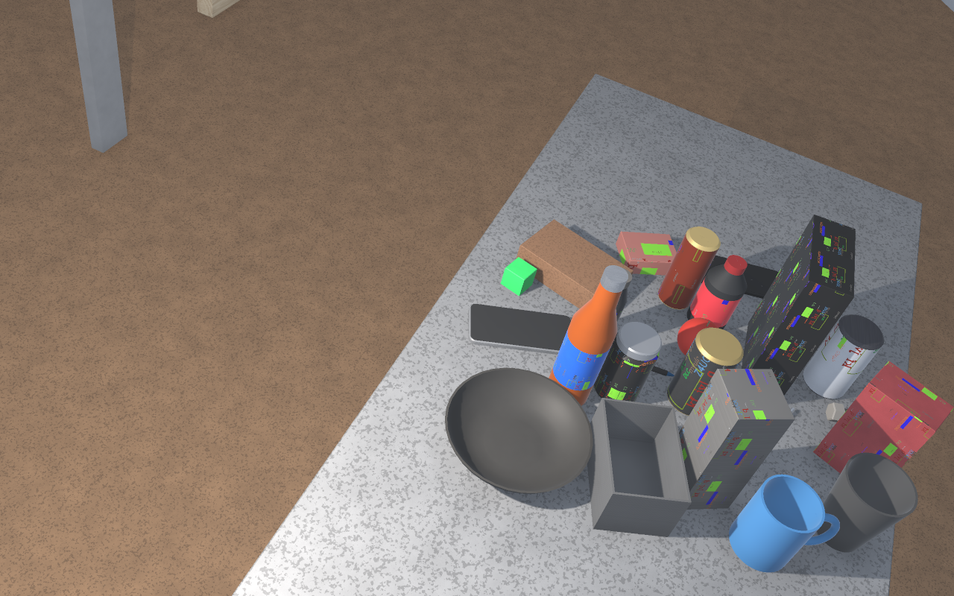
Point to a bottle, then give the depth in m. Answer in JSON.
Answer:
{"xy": [589, 337], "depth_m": 1.108}

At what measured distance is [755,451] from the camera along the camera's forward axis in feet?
3.430

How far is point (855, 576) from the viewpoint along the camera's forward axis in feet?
3.637

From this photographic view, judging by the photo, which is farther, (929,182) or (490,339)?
(929,182)

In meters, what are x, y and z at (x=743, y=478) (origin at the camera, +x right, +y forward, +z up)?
(0.328, 1.090, -0.222)

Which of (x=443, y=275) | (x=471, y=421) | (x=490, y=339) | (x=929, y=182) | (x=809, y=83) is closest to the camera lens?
(x=471, y=421)

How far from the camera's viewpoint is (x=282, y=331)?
226.8 centimetres

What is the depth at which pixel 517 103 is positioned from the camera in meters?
3.199

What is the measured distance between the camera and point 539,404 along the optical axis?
3.888 ft

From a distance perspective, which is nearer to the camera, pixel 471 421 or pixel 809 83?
pixel 471 421

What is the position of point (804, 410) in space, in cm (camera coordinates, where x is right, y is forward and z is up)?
(47.6, 128.7, -16.4)

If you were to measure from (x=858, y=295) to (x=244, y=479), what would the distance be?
1.311m

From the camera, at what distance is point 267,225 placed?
2525 mm

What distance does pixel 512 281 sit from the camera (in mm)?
1332

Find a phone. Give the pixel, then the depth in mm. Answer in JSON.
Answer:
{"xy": [516, 328], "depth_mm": 1281}

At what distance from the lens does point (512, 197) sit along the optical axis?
150.3 centimetres

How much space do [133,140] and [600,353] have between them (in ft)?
6.636

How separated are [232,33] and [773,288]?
2.455 metres

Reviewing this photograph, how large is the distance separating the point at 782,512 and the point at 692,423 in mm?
166
